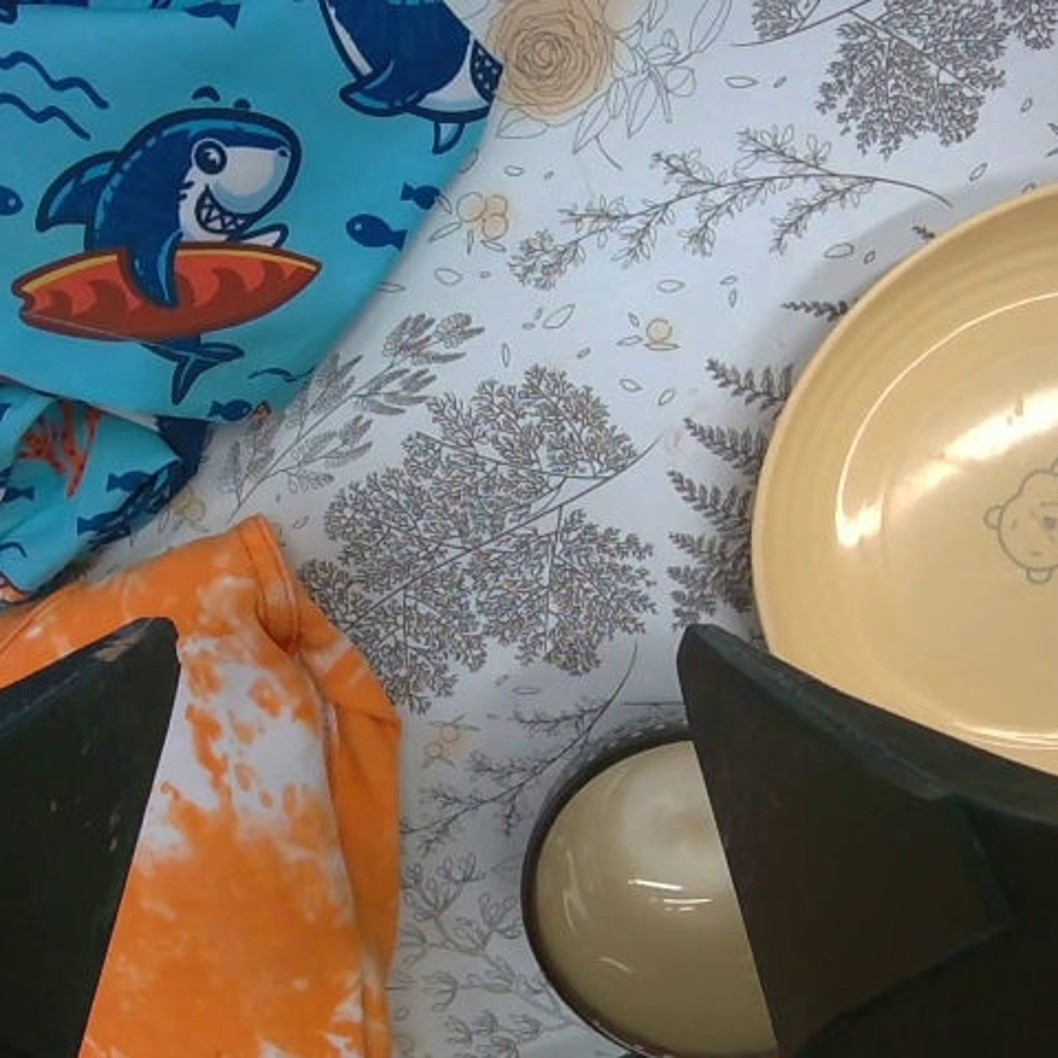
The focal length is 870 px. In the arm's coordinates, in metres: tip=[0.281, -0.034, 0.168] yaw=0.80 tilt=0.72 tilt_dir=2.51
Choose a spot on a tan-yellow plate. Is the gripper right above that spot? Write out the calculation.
Tan-yellow plate: pixel (953, 545)
Going straight down, the gripper lands at: (487, 518)
Offset right in the image ≈ 0.148 m
Offset up in the image ≈ -0.004 m
Image right, in the arm's axes = (cos(yaw), sin(yaw)) = (cos(0.80), sin(0.80)) = (0.697, 0.717)
Image up, in the arm's axes = (-sin(yaw), cos(yaw)) = (-0.717, 0.697)
Move = offset right * image right + offset up * image up = 0.148 * (0.697, 0.717) + (-0.004) * (-0.717, 0.697) = (0.106, 0.103) m
New position = tip + move = (0.281, -0.034) + (0.106, 0.103) = (0.387, 0.069) m
Length of the move = sqrt(0.106^2 + 0.103^2) = 0.148 m
Lined up (within 0.02 m)? 0.148 >= 0.02, so no
